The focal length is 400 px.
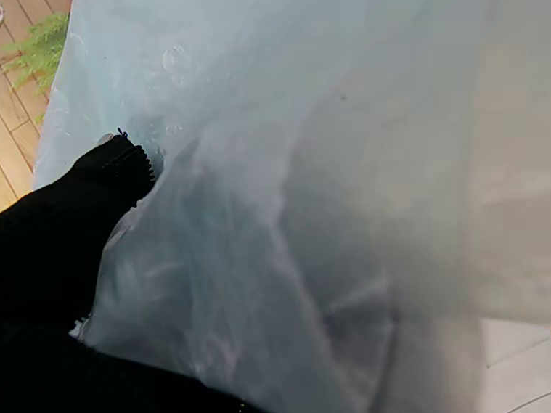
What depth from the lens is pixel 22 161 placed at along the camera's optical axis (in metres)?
0.392

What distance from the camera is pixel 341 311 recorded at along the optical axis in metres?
0.095

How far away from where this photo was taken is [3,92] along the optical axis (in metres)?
0.393

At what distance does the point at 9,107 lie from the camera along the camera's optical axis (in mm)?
393

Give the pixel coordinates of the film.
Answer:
[353,146]

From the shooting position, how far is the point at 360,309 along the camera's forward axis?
0.098 meters

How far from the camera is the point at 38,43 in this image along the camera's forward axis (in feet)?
1.332

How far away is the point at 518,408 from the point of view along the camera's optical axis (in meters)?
0.456

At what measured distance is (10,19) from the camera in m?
0.403

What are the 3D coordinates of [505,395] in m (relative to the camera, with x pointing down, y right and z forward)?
(0.190, 0.226, 0.455)
